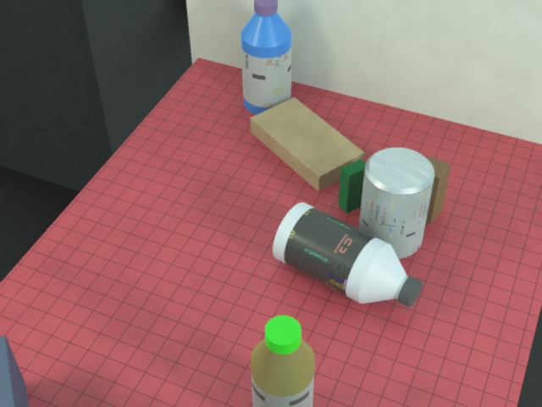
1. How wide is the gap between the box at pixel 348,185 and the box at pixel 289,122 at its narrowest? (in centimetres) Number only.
3.3
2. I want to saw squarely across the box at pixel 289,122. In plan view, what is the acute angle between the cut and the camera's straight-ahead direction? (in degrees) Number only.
53
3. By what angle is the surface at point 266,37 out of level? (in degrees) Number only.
57
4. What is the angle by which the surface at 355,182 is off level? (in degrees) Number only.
90
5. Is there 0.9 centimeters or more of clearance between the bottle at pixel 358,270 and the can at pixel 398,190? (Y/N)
Y.
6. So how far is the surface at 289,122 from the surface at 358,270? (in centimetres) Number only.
29.1
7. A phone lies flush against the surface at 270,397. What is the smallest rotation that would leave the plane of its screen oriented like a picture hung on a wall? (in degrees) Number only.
0
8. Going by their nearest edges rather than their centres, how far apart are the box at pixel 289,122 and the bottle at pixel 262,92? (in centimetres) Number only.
0.8
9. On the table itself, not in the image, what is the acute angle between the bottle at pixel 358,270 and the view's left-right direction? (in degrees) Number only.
36
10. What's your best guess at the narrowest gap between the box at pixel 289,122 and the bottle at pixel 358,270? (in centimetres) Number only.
7.2
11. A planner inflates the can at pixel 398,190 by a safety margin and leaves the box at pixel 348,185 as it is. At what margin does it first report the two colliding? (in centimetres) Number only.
2.1
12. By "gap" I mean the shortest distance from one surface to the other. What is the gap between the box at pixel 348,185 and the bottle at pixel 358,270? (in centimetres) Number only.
5.3
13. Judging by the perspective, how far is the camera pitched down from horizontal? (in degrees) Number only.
45
